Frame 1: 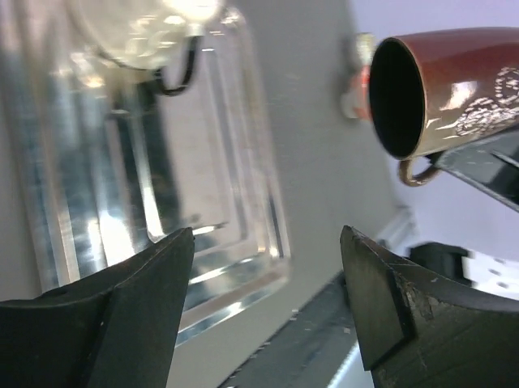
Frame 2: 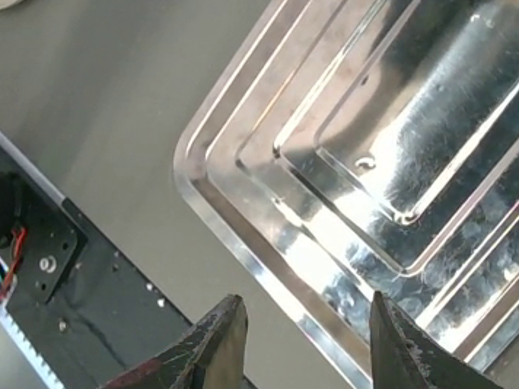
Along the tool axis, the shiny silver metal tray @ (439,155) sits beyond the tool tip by 16.3 cm.
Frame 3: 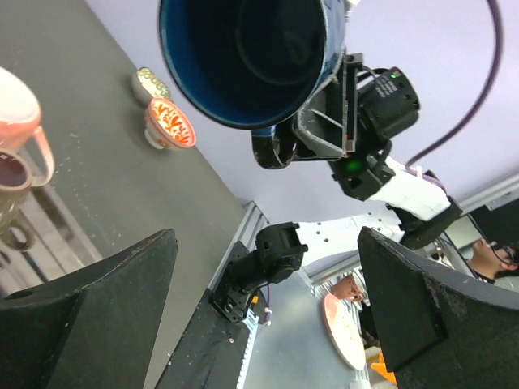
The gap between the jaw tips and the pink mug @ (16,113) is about 28.0 cm.
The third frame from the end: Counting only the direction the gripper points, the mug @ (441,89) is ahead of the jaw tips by 5.0 cm.
